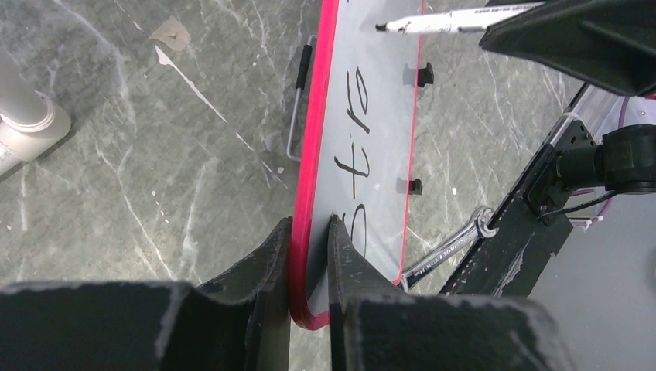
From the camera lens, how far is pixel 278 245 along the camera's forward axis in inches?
4.25

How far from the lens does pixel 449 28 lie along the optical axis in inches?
6.08

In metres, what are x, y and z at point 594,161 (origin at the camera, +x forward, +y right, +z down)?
(0.473, 0.383, -0.037)

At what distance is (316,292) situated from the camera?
0.395ft

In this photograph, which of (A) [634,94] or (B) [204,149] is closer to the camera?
(A) [634,94]

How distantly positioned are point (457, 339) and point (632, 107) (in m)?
0.865

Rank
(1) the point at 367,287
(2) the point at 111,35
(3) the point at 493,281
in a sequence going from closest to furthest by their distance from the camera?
(1) the point at 367,287 → (2) the point at 111,35 → (3) the point at 493,281

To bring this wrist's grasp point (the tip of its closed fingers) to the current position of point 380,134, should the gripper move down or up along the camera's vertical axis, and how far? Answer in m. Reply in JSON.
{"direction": "up", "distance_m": 0.052}

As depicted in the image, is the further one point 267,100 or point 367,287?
point 267,100

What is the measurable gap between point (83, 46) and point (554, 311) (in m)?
0.687

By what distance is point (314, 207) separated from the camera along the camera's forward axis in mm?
121

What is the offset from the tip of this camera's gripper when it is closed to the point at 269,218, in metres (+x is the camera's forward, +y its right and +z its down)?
(0.209, -0.055, 0.015)

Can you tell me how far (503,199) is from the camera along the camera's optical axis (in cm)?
49.2

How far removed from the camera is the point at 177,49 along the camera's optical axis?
33.8cm

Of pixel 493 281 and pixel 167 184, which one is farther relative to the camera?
pixel 493 281

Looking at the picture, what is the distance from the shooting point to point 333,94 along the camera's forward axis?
0.135m

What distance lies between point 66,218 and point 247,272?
0.955 feet

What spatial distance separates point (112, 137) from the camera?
30.9 cm

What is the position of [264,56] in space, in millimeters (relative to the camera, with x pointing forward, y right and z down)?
(374, -70, -148)

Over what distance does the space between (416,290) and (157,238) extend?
11.92 inches

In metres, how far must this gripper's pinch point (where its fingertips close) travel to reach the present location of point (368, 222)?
0.063

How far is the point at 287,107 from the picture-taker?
378 millimetres

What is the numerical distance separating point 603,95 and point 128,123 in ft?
2.540

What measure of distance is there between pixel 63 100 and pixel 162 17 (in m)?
0.124

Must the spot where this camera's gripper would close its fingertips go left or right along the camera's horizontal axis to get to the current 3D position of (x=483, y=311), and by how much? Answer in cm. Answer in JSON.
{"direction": "right", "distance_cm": 2.2}

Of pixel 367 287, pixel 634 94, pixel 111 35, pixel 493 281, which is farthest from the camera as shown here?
pixel 493 281

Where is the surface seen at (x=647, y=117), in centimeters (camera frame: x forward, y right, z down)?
(66.1, 64.2, -14.1)
